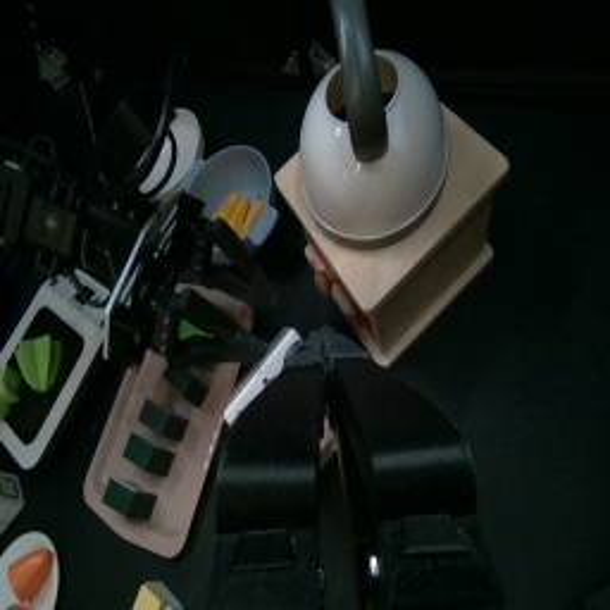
What's the distance from my viewpoint to the point at (222, 387)? A rough figure will do. Answer in a sentence. The depth at the point at (222, 387) is 17 inches.
Tell me the distance from the viewpoint to the point at (570, 334). A rough figure will do. Answer in a sentence. The z-distance from the camera to the point at (570, 334) is 13 inches.
The point at (294, 194) — depth? A rough figure will do. Answer in a sentence. The distance from the camera to the point at (294, 194) is 14 inches.
quick check: the point at (396, 472) or the point at (339, 117) closer to cam? Answer in a sentence. Looking at the point at (396, 472) and the point at (339, 117), the camera sits closer to the point at (396, 472).
